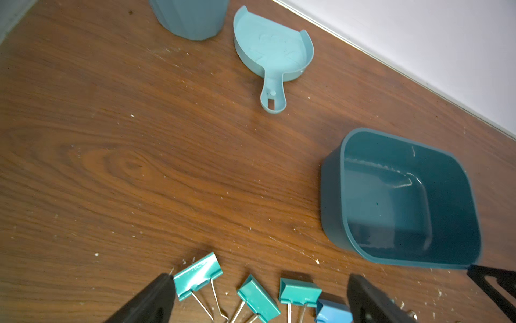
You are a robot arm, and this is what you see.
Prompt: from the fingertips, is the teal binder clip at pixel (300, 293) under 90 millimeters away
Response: No.

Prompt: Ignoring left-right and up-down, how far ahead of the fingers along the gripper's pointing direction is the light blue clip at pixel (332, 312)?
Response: 71 millimeters.

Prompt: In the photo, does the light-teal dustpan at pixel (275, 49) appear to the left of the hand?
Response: No.

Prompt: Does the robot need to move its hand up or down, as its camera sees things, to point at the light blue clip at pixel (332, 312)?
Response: Down.

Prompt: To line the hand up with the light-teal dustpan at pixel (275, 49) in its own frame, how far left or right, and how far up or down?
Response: Right: 30 millimeters, then up: 124 millimeters.

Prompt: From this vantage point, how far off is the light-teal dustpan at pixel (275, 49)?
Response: 322 millimeters.

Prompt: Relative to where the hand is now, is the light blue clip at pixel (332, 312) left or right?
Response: Right.

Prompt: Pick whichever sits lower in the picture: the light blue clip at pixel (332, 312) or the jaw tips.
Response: The light blue clip at pixel (332, 312).

